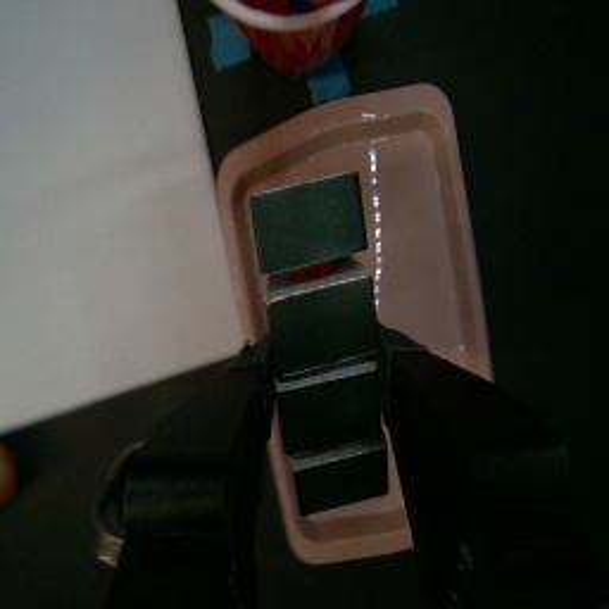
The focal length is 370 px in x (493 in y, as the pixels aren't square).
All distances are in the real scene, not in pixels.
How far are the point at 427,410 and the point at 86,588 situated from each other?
33.1cm

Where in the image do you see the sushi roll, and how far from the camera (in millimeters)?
(310, 231), 120 millimeters

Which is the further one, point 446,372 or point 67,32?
point 67,32

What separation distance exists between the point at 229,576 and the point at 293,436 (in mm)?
50

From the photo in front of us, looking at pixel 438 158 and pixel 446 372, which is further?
pixel 438 158

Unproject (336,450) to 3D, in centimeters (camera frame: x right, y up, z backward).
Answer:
(1.0, -3.6, -12.4)

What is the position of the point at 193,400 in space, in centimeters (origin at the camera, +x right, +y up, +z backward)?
(-2.9, -1.8, -9.4)

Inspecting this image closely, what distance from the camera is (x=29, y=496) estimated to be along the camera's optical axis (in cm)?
29.4

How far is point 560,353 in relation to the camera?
25.7cm

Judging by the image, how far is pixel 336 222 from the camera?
0.120 m

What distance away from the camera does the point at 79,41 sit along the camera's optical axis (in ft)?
0.854

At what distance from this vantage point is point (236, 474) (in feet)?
0.266

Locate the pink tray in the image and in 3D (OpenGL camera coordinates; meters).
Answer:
(457, 227), at (0.103, 0.040, -0.253)

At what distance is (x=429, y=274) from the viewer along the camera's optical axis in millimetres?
261

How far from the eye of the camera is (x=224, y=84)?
25.6 centimetres

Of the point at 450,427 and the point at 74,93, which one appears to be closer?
the point at 450,427

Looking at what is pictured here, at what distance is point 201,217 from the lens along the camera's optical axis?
0.267m

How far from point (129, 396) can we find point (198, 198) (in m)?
0.124

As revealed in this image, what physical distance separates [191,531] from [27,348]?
28.8 cm
